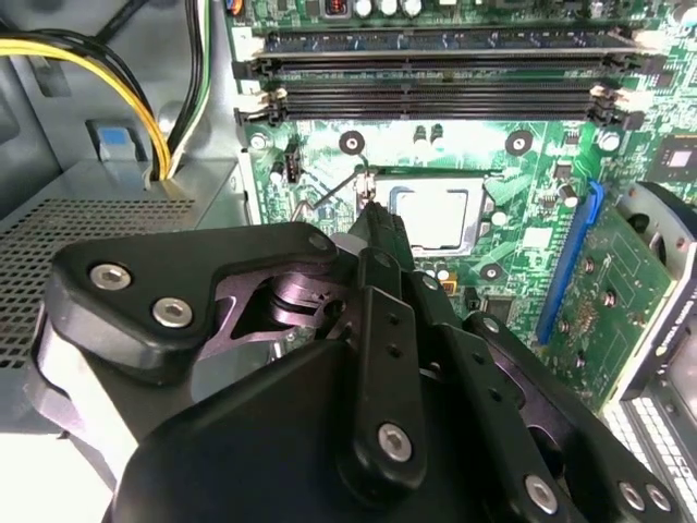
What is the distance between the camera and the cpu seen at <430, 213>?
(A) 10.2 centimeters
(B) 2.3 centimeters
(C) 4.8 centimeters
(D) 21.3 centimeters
D
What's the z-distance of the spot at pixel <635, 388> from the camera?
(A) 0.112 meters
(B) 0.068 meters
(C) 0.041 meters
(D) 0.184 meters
D
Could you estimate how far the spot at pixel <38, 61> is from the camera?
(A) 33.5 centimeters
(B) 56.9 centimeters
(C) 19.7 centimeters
C
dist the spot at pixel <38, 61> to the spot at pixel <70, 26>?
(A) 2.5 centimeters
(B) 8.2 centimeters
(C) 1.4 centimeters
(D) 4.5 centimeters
A
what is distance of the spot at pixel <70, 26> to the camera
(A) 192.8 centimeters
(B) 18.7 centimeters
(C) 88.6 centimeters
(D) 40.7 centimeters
B
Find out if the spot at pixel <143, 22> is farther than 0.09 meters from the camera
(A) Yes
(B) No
A
